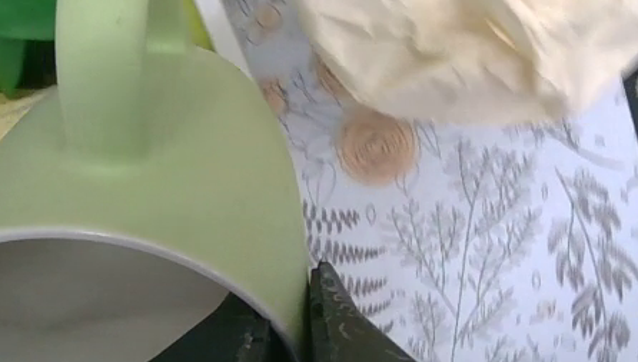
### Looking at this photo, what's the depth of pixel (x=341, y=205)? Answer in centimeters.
31.5 centimeters or so.

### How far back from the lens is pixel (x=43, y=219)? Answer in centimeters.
It's 9.3 centimeters away.

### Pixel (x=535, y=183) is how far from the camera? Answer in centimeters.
About 29.9 centimeters.

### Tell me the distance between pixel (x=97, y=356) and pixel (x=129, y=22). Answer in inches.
It's about 3.3 inches.

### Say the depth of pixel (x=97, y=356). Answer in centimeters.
It's roughly 14.0 centimeters from the lens.

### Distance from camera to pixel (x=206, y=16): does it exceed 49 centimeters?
No

